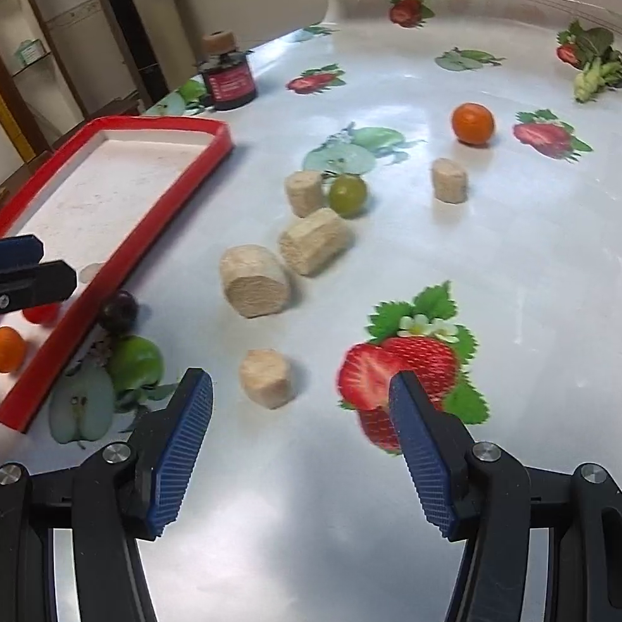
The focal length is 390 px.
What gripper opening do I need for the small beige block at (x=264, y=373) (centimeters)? 2.3 cm.
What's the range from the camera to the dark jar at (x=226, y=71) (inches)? 15.0 in.
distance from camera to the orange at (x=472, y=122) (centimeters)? 26.4 cm.
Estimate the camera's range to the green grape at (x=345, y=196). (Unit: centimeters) 24.6 cm.
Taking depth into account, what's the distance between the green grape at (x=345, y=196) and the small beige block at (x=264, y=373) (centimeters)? 12.8 cm.
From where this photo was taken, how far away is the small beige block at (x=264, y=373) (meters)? 0.176 m.
